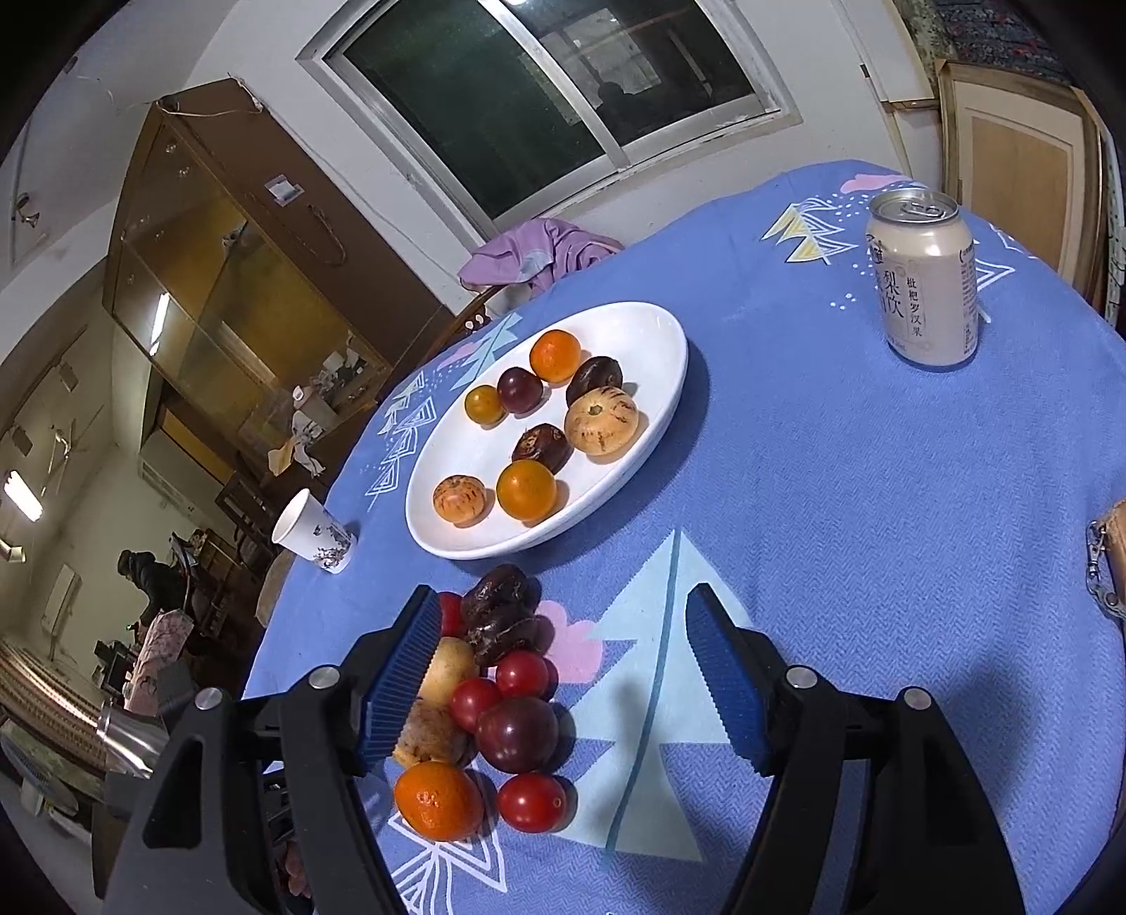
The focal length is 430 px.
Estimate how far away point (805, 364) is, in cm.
24.0
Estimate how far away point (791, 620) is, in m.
0.160
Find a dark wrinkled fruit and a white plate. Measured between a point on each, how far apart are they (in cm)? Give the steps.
Dark wrinkled fruit: at (599, 369), depth ≈ 28.5 cm
White plate: at (639, 335), depth ≈ 33.5 cm
Difference across the image ≈ 5.7 cm
Depth difference = 33.5 − 28.5 = 5.0 cm
Straight-line distance = √(difference across the image² + depth difference²) = √(5.7² + 5.0²) = 7.6 cm
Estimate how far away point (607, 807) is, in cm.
14.8
